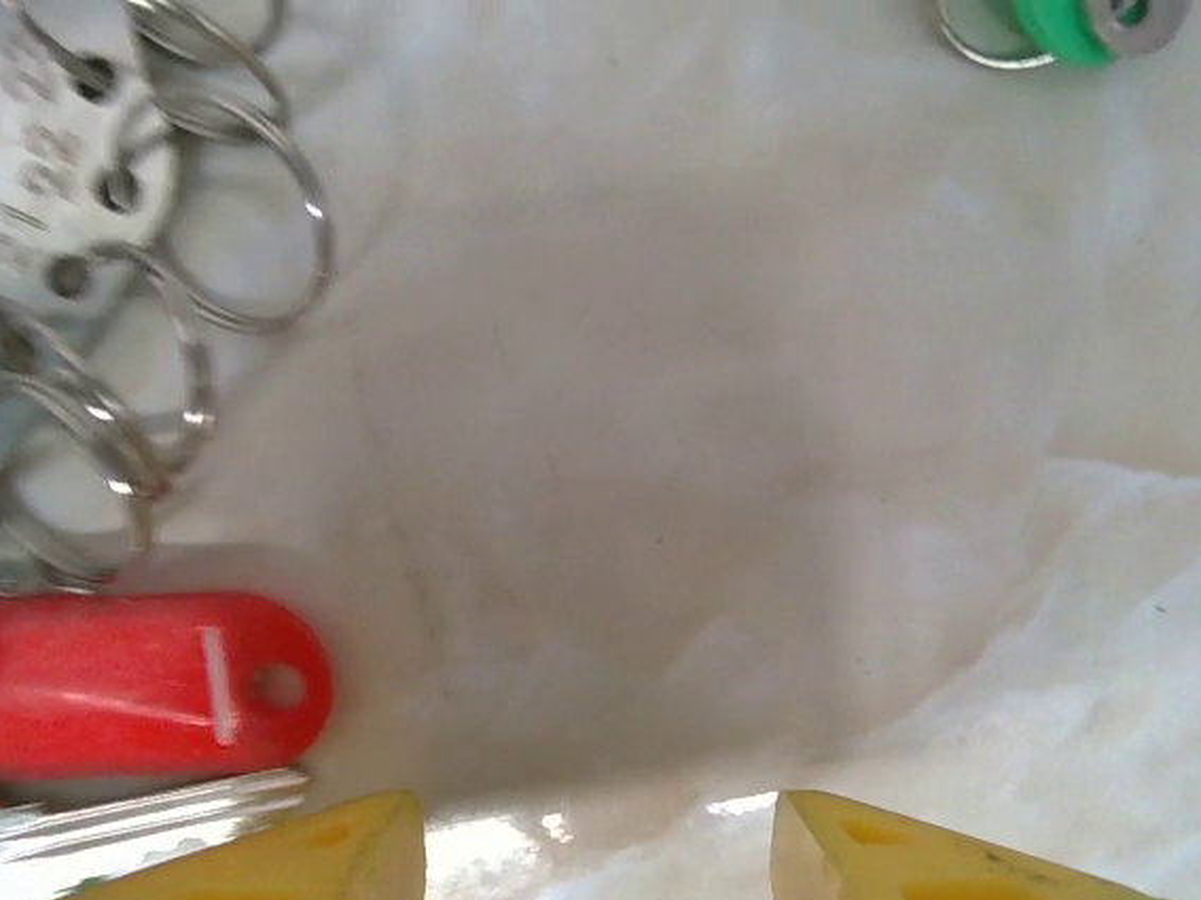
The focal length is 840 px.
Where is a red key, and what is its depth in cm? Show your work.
Pixel: (185, 682)
Endpoints: (127, 597), (132, 773)
Size in the image = √((132 − 127)² + (773 − 597)²) = 176 px
Real size ≈ 2.0 cm
Depth = focal length × real size / size in the image = 840 × 2.0 / 176 = 9.5 cm
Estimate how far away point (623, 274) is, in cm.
9.0
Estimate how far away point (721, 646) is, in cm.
10.1
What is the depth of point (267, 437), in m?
0.09
